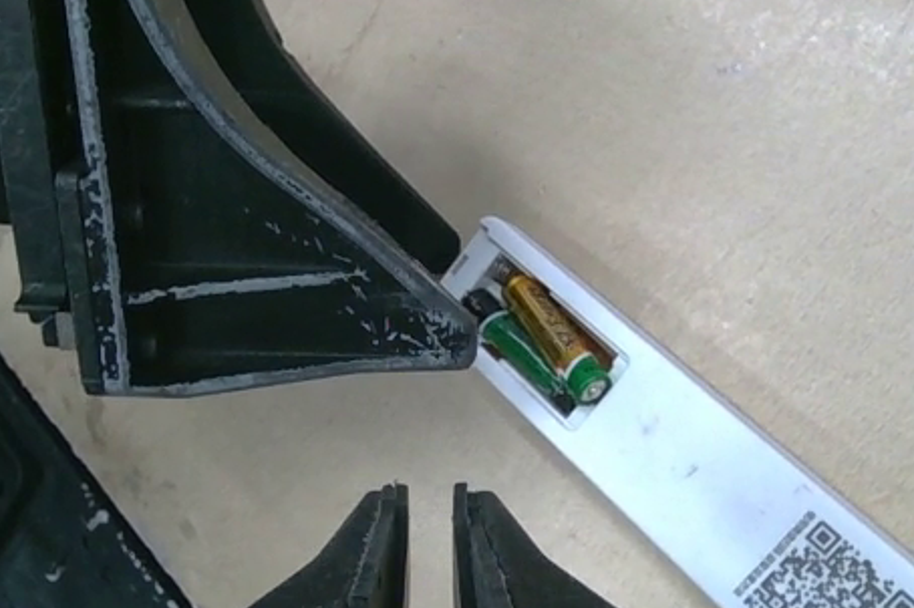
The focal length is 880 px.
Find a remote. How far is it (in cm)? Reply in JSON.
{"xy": [741, 492], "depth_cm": 19.4}
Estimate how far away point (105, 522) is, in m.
0.334
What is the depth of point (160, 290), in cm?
18.5
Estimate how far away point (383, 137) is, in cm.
29.5
